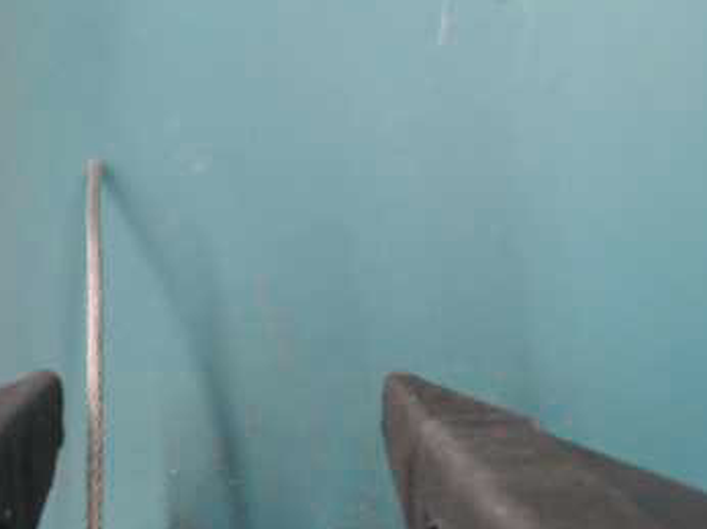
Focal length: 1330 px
In the actual world, the spot at pixel <160, 133> is how far from the spot at pixel <440, 205> (millimetres)? Return JSON.

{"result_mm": 46}

Give me the depth of the spot at pixel <440, 205>. In millimetres, please. Return JSON.

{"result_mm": 211}

How far is the spot at pixel <607, 209> from me, looking through this camera (millimetres)? Return JSON.

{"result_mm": 212}

How far do you reckon the spot at pixel <379, 154> is from the spot at pixel <607, 209> (millimetres)? Return JSON.

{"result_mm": 37}

What's the depth to the spot at pixel <454, 286> (millimetres)? Return JSON.

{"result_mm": 206}

Between the spot at pixel <405, 237> and the spot at pixel <560, 188>, how far is it (millimetres)? Return JSON.

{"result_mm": 26}

Need depth of the spot at pixel <160, 133> from the camera. In millimetres, please. Return JSON.

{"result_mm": 212}

Estimate how far from the lens the spot at pixel <379, 154> is. In millimetres, please. Return JSON.

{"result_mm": 214}

